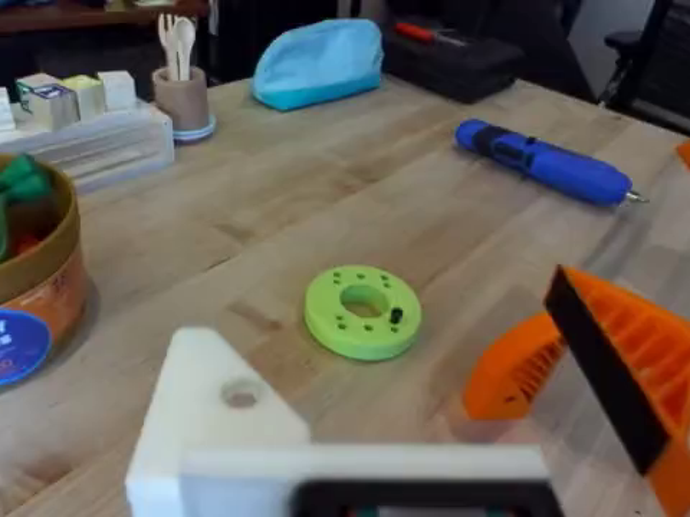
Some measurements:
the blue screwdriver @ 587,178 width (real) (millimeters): 45
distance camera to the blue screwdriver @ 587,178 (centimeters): 57.1
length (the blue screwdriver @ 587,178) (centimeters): 22.6
